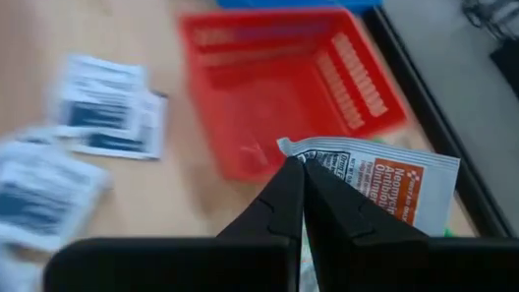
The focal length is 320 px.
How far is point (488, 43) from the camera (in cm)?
247.7
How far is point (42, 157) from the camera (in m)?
0.182
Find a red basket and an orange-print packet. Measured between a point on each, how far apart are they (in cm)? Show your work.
Red basket: at (290, 86), depth ≈ 28.3 cm
Orange-print packet: at (390, 179), depth ≈ 12.5 cm
Offset across the image ≈ 5.8 cm
Depth offset = 28.3 − 12.5 = 15.8 cm
Straight-line distance = √(offset across the image² + depth offset²) = √(5.8² + 15.8²) = 16.8 cm
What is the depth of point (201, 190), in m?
0.215
